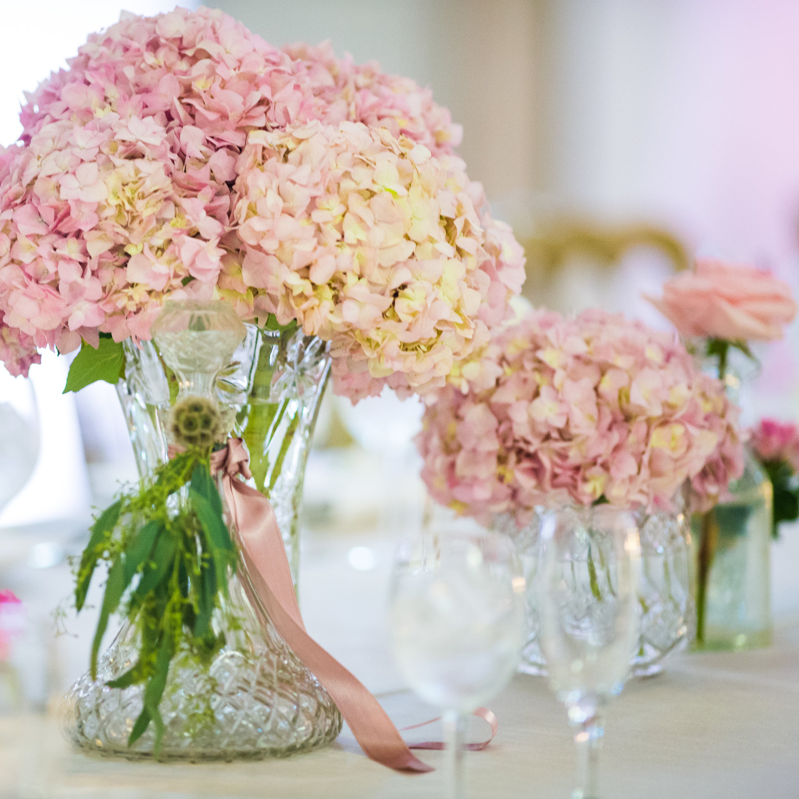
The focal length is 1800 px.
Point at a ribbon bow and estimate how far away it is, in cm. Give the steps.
Pixel: (291, 620)
Edge pixels: (212, 457), (415, 771)
Size in pixels = sqrt((415 - 212)**2 + (771 - 457)**2) = 374 px
Actual size ~ 20.8 cm
Depth = focal length * actual size / size in pixels = 1800 * 20.8 / 374 = 100.1 cm
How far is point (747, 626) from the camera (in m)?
1.292
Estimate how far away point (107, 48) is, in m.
1.043
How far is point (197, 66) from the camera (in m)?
1.007
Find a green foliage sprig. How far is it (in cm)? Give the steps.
Pixel: (161, 574)
Edge pixels: (130, 744), (180, 454)
Size in pixels = sqrt((180 - 130)**2 + (744 - 454)**2) = 294 px
Actual size ~ 15.3 cm
Depth = focal length * actual size / size in pixels = 1800 * 15.3 / 294 = 93.7 cm
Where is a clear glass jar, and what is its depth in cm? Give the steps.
Pixel: (251, 649)
Edge pixels: (208, 757), (230, 308)
Size in pixels = sqrt((230 - 208)**2 + (757 - 308)**2) = 450 px
Actual size ~ 25.1 cm
Depth = focal length * actual size / size in pixels = 1800 * 25.1 / 450 = 100.4 cm
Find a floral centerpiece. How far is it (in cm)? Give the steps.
Pixel: (244, 236)
Edge pixels: (172, 751), (244, 32)
Size in pixels = sqrt((244 - 172)**2 + (751 - 32)**2) = 723 px
Actual size ~ 40.3 cm
Depth = focal length * actual size / size in pixels = 1800 * 40.3 / 723 = 100.3 cm
